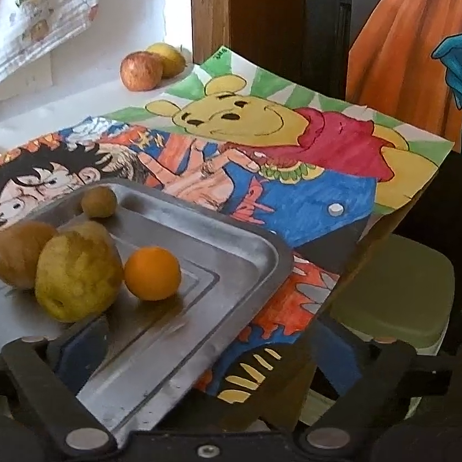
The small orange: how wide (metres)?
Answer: Roughly 0.033 m
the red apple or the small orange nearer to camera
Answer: The small orange
